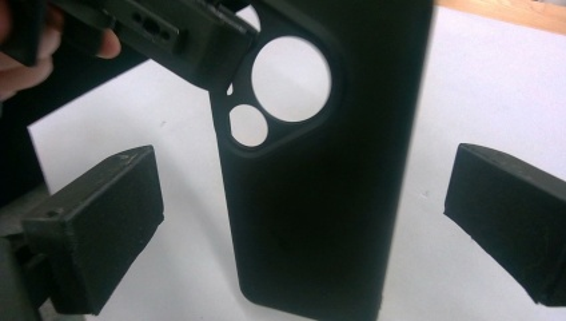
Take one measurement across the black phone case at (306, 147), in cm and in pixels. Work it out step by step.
True size ≈ 7.3 cm
Edge pixels: (216, 131), (403, 165)
Size in pixels = √((403 − 216)² + (165 − 131)²) = 190 px
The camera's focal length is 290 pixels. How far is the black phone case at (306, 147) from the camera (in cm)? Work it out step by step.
Distance from the camera = focal length × true size / size in pixels = 290 × 7.3 / 190 = 11.1 cm
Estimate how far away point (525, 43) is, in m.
0.301
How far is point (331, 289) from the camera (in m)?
0.142
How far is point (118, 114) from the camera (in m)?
0.356
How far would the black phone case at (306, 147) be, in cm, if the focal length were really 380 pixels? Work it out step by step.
Distance from the camera = focal length × true size / size in pixels = 380 × 7.3 / 190 = 14.6 cm
